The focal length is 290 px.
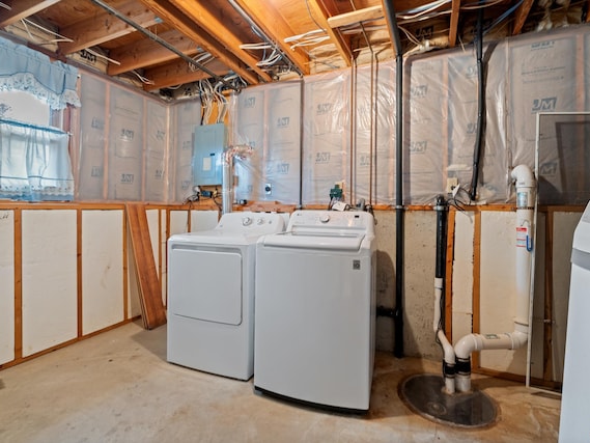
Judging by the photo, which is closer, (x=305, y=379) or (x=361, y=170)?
(x=305, y=379)

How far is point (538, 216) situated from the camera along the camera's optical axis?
1.87 metres

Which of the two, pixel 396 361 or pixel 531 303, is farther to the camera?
pixel 396 361

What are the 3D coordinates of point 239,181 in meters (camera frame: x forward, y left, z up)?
(2.92, 0.56, 0.41)

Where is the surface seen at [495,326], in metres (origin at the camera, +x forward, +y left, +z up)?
(2.00, -1.40, -0.73)

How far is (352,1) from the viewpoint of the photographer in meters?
2.05

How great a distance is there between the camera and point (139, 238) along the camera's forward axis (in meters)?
2.92

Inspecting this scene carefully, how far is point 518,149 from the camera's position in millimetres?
1999

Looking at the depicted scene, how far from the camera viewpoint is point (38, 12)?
2276mm

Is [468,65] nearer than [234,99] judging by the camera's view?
Yes

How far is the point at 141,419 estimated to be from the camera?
1584 millimetres

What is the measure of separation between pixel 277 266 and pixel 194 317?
31.2 inches

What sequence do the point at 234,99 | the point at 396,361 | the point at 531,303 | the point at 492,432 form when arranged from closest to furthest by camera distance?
1. the point at 492,432
2. the point at 531,303
3. the point at 396,361
4. the point at 234,99

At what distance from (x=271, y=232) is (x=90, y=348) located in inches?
69.1

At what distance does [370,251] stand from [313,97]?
1.68m

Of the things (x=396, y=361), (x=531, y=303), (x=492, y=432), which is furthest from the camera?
(x=396, y=361)

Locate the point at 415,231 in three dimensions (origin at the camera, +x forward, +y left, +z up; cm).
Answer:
(226, -95, -8)

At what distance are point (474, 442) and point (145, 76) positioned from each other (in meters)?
4.04

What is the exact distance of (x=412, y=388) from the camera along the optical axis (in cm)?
187

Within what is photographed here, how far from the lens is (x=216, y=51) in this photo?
7.72 ft

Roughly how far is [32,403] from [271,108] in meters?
2.74

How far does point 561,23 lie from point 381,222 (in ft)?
5.87

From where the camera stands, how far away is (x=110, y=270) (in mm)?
2748
